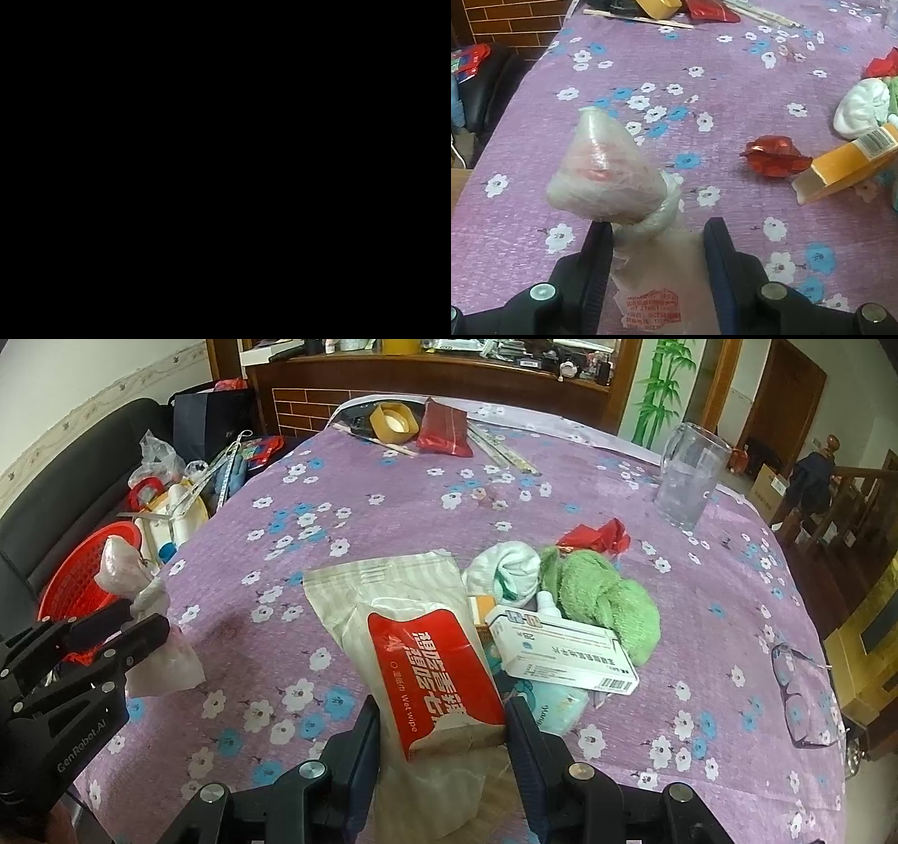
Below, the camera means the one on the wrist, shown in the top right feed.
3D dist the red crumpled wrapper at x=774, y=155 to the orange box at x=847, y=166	5.6 centimeters
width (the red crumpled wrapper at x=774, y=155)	3.0 centimeters
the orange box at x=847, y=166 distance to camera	21.3 centimeters
